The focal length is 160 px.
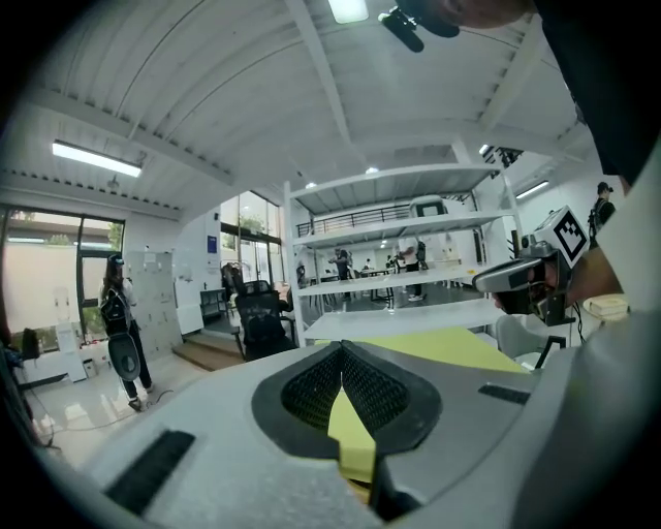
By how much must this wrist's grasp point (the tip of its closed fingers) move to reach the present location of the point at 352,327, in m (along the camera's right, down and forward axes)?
(0.138, 0.479, 1.182)

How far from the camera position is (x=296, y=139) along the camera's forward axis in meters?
1.656

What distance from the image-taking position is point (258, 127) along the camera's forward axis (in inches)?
52.23

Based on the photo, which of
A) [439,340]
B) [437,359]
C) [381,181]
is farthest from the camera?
[381,181]

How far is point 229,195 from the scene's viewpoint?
223.9 cm

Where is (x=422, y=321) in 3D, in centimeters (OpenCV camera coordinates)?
(71.7, 46.6, 115.3)

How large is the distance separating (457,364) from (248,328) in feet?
5.763

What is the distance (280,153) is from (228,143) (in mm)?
697

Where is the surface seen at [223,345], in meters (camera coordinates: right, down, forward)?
(-1.731, 1.245, 1.965)

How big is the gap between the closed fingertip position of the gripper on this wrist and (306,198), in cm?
145.4

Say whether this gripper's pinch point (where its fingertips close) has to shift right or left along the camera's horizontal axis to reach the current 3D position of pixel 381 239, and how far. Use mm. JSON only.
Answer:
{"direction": "right", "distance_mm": 482}

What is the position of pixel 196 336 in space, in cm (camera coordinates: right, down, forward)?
(-259.0, 132.9, 220.7)

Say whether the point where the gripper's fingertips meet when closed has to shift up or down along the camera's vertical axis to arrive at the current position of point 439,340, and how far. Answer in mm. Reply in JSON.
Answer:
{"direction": "down", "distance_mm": 291}

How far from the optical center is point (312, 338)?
3.885 ft

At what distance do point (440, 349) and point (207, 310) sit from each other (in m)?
4.159

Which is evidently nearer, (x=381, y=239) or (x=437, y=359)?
(x=437, y=359)

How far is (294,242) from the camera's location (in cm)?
123.0

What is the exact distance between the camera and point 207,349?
1871mm

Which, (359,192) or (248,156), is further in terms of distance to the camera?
(248,156)

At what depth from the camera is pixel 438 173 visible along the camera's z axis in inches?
40.94

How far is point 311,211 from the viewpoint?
66.42 inches

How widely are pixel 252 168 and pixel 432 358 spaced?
2891 millimetres

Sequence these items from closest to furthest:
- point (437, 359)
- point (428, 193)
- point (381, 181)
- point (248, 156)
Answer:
1. point (437, 359)
2. point (381, 181)
3. point (428, 193)
4. point (248, 156)

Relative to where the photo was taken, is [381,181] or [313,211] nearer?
[381,181]

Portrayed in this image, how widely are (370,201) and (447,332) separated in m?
1.413

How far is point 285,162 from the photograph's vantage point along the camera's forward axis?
1.940 meters

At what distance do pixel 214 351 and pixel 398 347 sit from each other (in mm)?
2601
